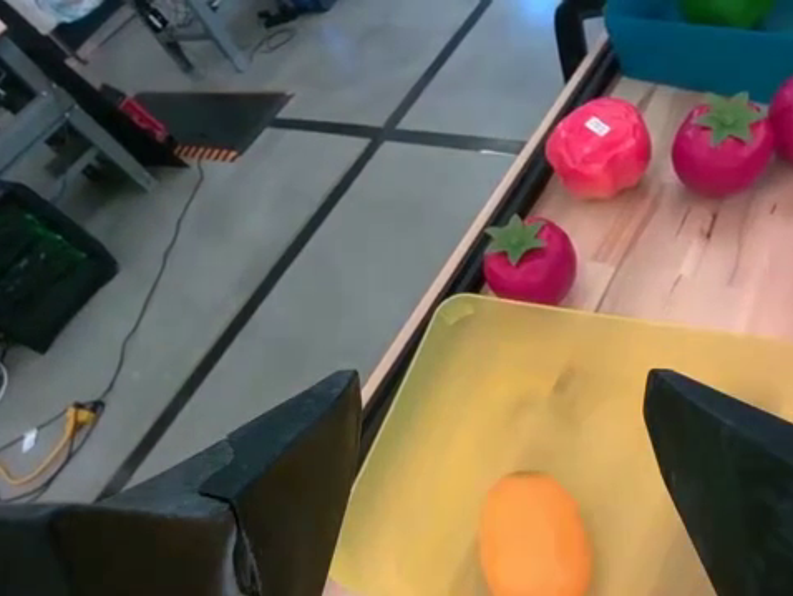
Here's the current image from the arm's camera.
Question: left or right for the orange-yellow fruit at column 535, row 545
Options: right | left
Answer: right

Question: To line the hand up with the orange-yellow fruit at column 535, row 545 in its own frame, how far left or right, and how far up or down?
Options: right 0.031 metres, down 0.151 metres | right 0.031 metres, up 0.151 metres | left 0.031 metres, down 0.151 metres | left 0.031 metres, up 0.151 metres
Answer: right 0.031 metres, down 0.151 metres

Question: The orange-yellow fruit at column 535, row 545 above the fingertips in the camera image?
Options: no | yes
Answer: no

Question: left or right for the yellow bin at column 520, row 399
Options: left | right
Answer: right

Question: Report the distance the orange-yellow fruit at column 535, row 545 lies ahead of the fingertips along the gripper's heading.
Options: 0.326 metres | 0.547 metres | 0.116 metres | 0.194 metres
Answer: 0.116 metres

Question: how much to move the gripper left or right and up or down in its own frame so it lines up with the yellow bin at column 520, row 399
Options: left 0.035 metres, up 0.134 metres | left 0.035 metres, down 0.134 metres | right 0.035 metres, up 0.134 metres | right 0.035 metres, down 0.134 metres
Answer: right 0.035 metres, down 0.134 metres

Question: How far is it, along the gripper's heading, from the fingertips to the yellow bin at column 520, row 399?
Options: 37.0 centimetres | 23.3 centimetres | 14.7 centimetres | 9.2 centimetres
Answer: 23.3 centimetres

